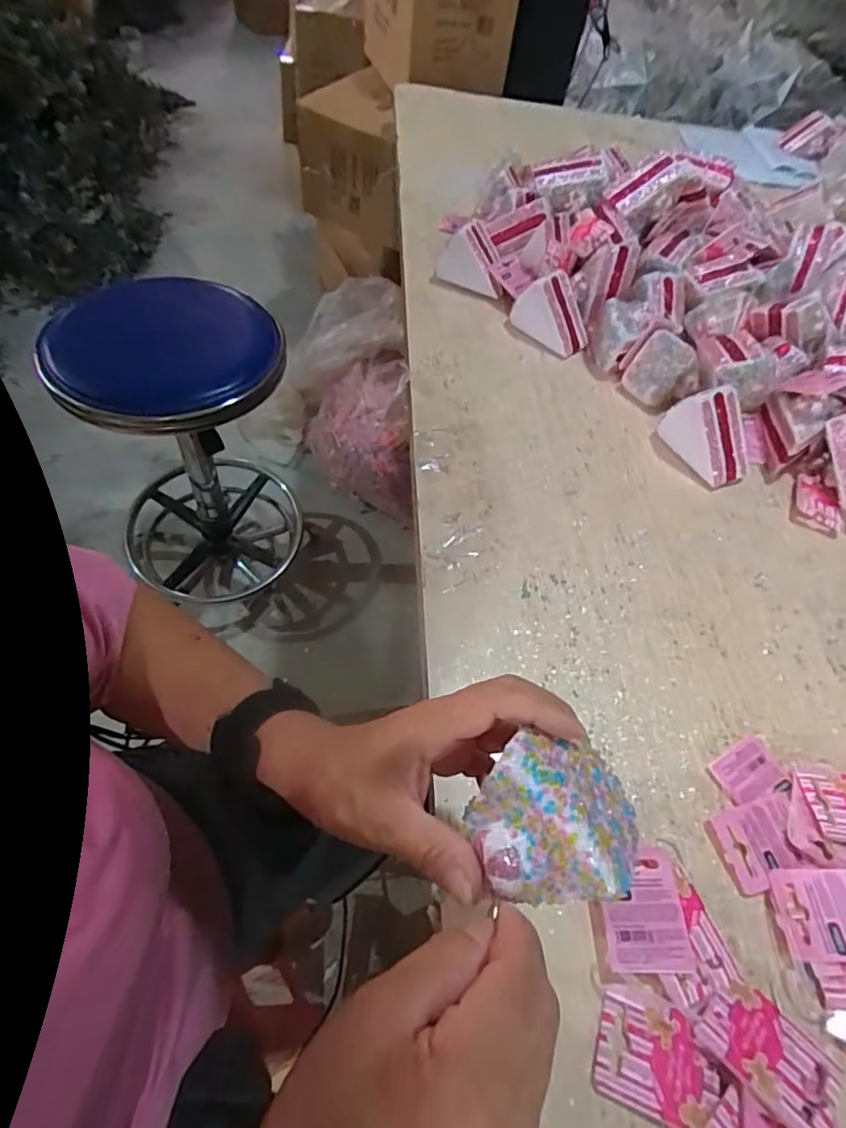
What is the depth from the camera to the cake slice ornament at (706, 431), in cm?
54.9
